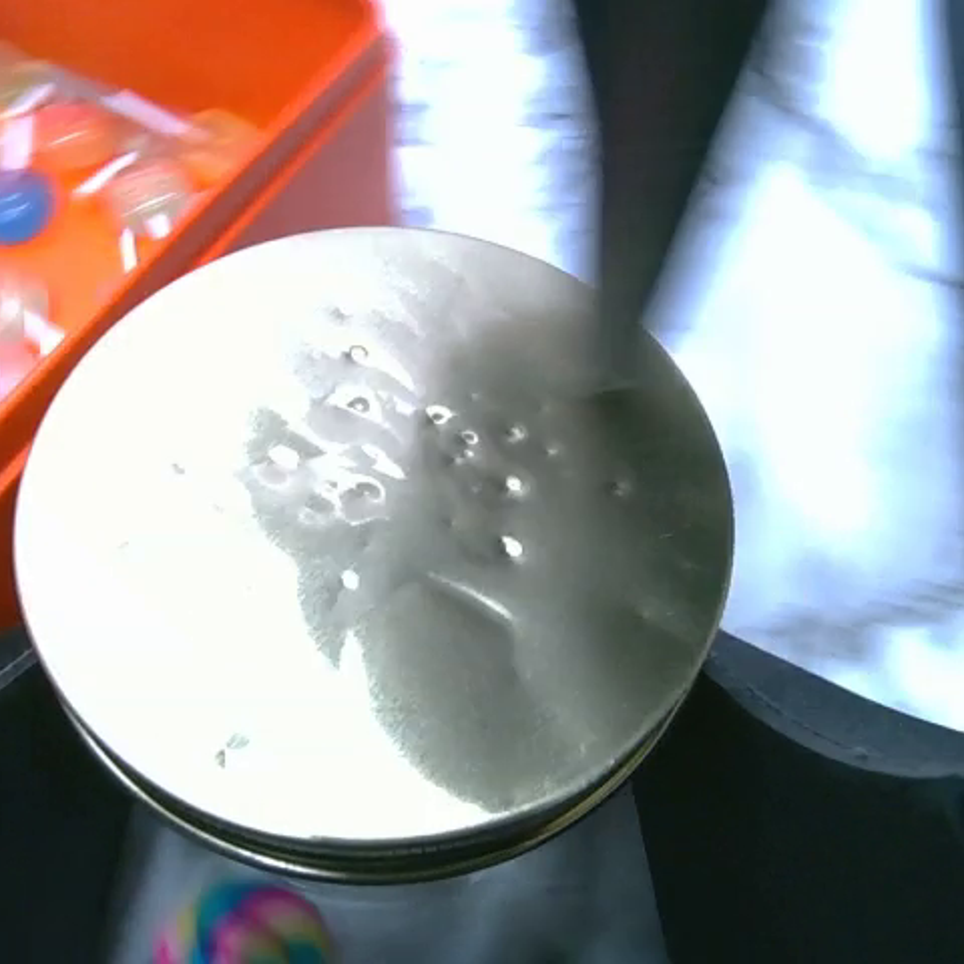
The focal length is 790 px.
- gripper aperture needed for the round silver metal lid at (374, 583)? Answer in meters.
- about 0.077 m
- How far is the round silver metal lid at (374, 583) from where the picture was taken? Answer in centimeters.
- about 8.1 cm
